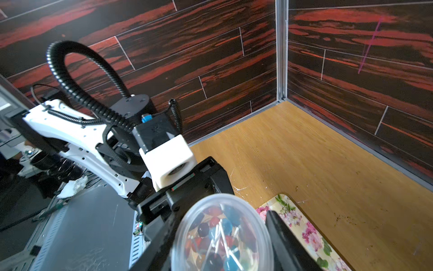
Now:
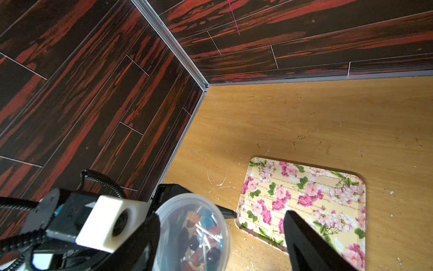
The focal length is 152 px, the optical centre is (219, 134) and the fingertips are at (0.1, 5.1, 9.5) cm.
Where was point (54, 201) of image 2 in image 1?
[142, 104]
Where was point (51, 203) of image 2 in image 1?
[139, 104]
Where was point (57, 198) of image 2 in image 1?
[145, 104]
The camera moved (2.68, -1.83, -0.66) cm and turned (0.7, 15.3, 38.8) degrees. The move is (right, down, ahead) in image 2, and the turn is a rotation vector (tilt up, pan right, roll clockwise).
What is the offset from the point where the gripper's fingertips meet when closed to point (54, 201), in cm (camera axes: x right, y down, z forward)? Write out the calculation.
In image 1: (142, 104)
Lens distortion: small, but non-square pixels can throw off triangulation
Estimated depth ≈ 17.0 cm
Right of the camera ≈ -18.5 cm
Down from the camera ≈ 7.0 cm
Offset = (right, down, depth) - fingertips = (-18.5, 7.0, 17.0) - (0.1, 5.1, 9.5) = (-18.6, 1.9, 7.5) cm
If I closed now, would that point be between the fingertips? no
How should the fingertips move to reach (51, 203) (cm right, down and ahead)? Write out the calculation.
In image 1: (139, 104)
Lens distortion: small, but non-square pixels can throw off triangulation
Estimated depth ≈ 16.8 cm
Right of the camera ≈ -18.7 cm
Down from the camera ≈ 7.2 cm
Offset = (right, down, depth) - fingertips = (-18.7, 7.2, 16.8) - (0.1, 5.1, 9.5) = (-18.8, 2.1, 7.3) cm
If I closed now, would that point be between the fingertips? no
